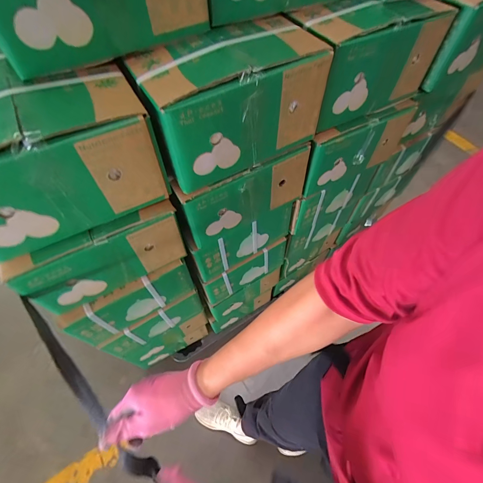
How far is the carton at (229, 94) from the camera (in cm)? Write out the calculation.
Edge pixels: (155, 126), (332, 51)
Physical size: about 31.4 cm
Apparent size = sqrt((332 - 155)^2 + (126 - 51)^2) = 192 px
Focal length: about 290 px
Depth = focal length * physical size / apparent size = 290 * 31.4 / 192 = 47.4 cm
